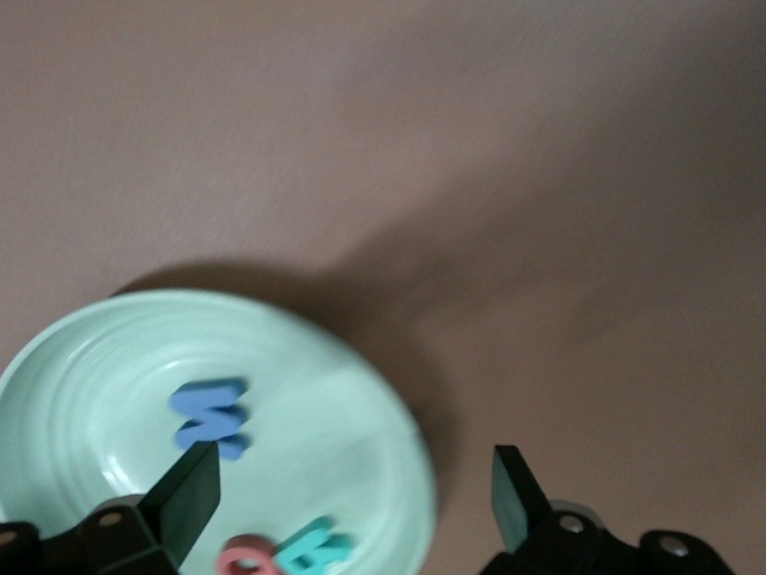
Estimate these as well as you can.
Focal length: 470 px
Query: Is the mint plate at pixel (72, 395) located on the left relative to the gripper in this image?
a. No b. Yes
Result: b. Yes
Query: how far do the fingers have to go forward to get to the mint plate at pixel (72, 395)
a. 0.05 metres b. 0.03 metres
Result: a. 0.05 metres
